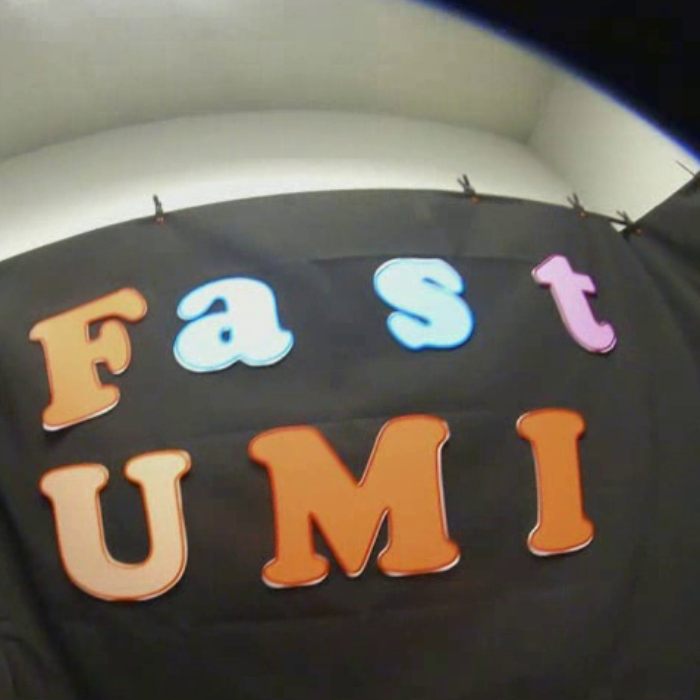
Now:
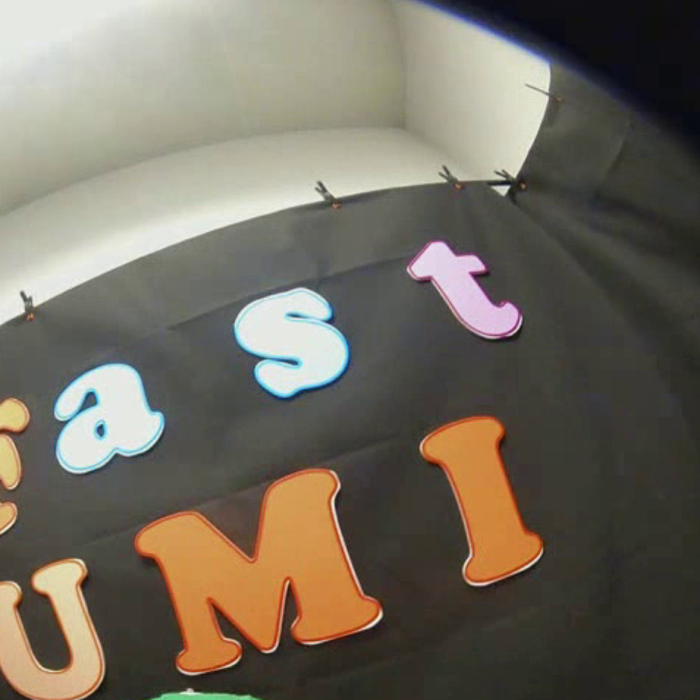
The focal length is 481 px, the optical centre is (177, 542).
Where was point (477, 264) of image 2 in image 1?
[589, 285]
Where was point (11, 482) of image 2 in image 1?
[117, 366]
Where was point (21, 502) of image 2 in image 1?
[125, 388]
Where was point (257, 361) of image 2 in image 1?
[391, 311]
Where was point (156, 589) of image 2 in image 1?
[259, 495]
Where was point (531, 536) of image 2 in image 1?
[587, 522]
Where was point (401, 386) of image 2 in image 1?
[509, 367]
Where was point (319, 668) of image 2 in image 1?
[392, 600]
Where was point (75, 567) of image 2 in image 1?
[179, 459]
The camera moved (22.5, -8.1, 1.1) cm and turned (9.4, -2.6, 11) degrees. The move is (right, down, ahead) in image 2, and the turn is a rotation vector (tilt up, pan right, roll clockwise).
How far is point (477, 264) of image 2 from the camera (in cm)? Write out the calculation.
In image 1: (589, 285)
Lens distortion: too large to triangulate
Estimated depth ≈ 74.2 cm
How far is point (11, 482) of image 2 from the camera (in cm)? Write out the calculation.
In image 1: (117, 366)
Lens distortion: too large to triangulate
Estimated depth ≈ 104.0 cm
